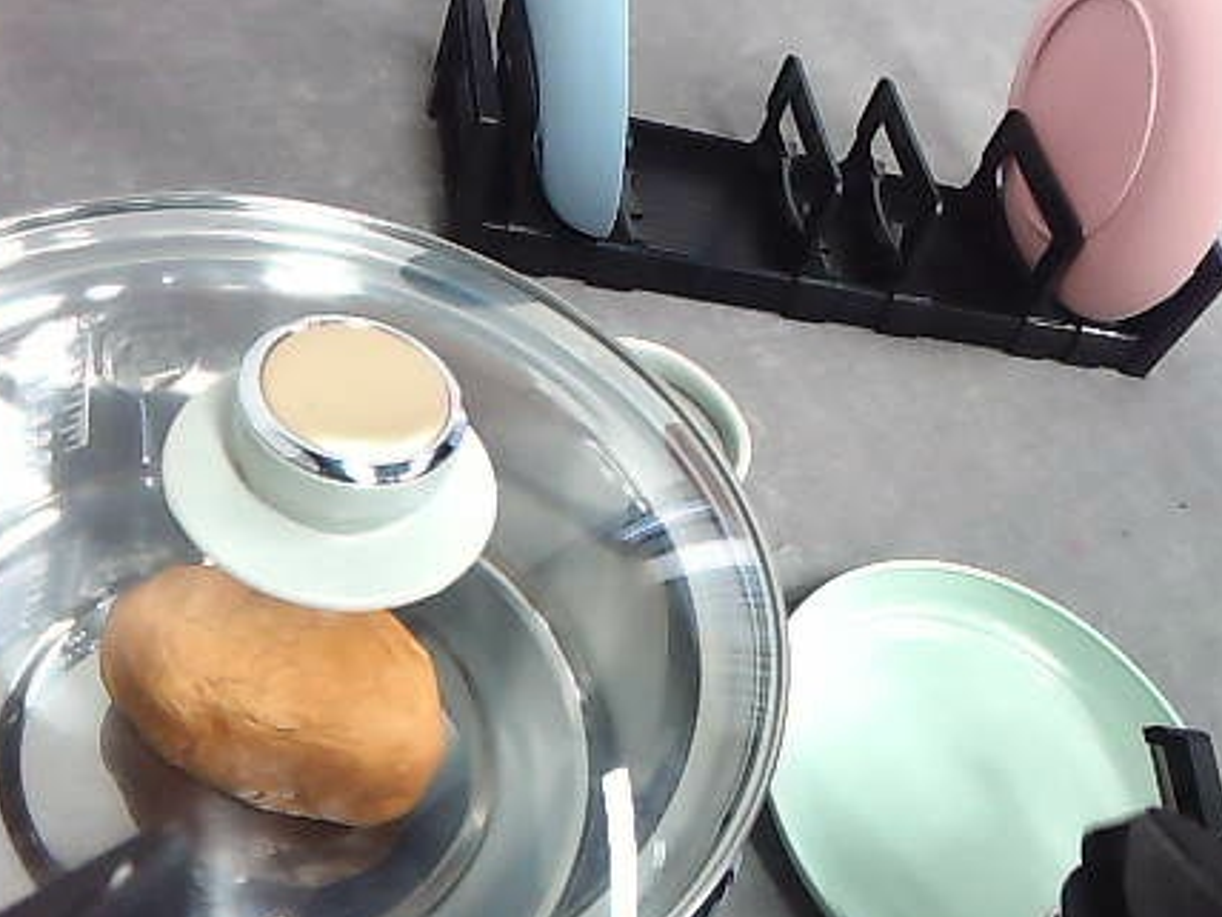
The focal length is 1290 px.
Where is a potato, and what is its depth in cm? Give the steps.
Pixel: (295, 709)
Endpoints: (102, 653), (442, 740)
Span in the image = sqrt((442 - 102)^2 + (740 - 653)^2) = 351 px
Actual span ≈ 9.0 cm
Distance = focal length * actual span / span in the image = 1290 * 9.0 / 351 = 33.1 cm
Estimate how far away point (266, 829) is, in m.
0.372
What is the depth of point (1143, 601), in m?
0.627
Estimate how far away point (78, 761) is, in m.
0.366
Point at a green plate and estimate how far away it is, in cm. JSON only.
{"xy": [969, 724], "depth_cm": 53.9}
